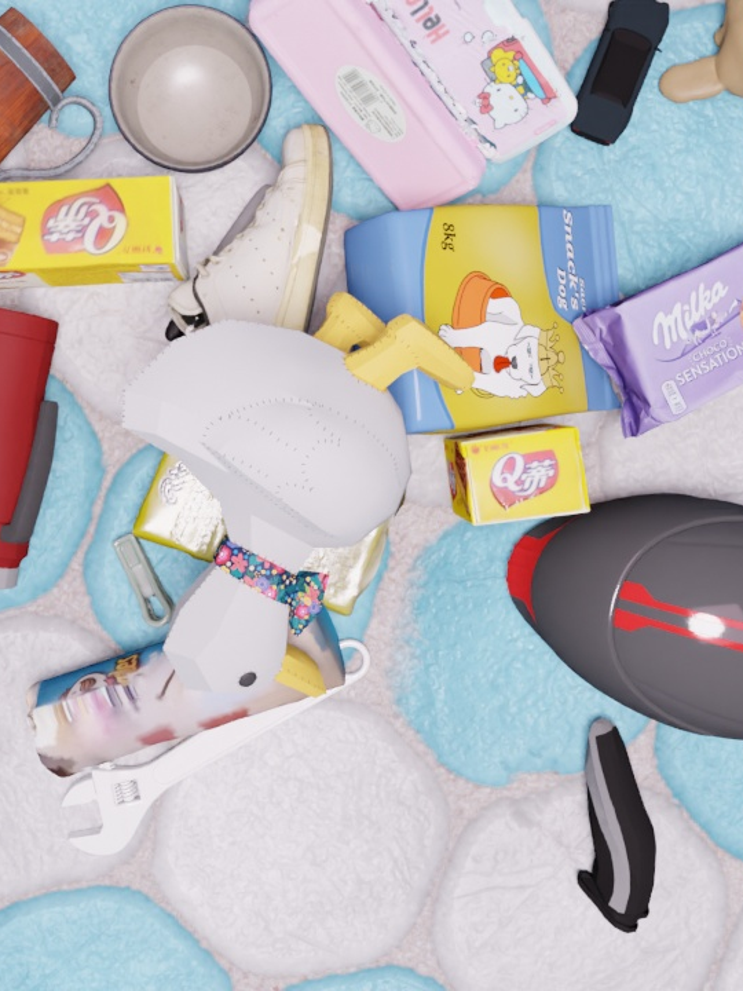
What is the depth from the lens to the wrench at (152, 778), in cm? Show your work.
Opposite edges: (68, 841), (350, 638)
True size across the line of sight ≈ 26.8 cm
Size in pixels = sqrt((350 - 68)^2 + (841 - 638)^2) = 347 px
Focal length ≈ 1260 px
Depth = focal length * true size / size in pixels = 1260 * 26.8 / 347 = 97.3 cm
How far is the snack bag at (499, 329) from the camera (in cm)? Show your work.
Opposite edges: (347, 291), (618, 291)
True size across the line of sight ≈ 19.6 cm
Size in pixels = 618 - 347 = 271 px
Depth = focal length * true size / size in pixels = 1260 * 19.6 / 271 = 91.1 cm
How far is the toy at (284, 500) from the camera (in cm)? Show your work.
Opposite edges: (432, 332), (176, 679)
True size across the line of sight ≈ 26.9 cm
Size in pixels = sqrt((432 - 176)^2 + (679 - 332)^2) = 431 px
Depth = focal length * true size / size in pixels = 1260 * 26.9 / 431 = 78.6 cm
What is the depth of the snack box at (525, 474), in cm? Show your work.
Opposite edges: (448, 483), (584, 465)
True size across the line of sight ≈ 9.9 cm
Size in pixels = sqrt((584 - 448)^2 + (483 - 465)^2) = 137 px
Depth = focal length * true size / size in pixels = 1260 * 9.9 / 137 = 91.1 cm
